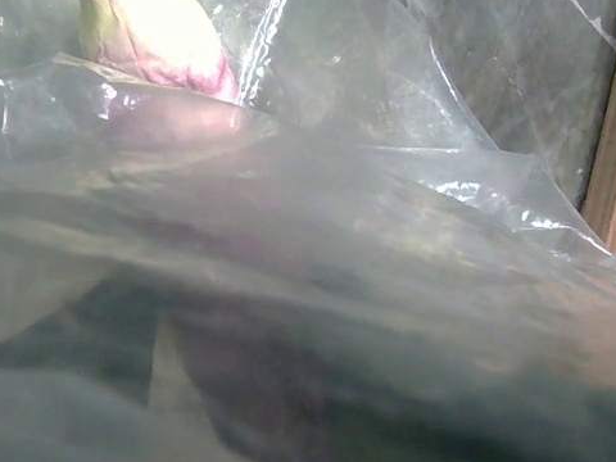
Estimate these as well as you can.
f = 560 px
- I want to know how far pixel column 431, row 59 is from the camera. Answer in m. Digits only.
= 0.184
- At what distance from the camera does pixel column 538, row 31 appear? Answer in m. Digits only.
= 0.198
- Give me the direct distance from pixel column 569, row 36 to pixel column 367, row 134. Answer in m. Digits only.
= 0.086
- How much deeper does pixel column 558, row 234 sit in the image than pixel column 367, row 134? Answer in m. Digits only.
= 0.042
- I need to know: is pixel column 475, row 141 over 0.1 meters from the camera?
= Yes
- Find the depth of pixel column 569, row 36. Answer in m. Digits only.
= 0.204
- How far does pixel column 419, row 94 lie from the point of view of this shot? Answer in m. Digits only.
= 0.186
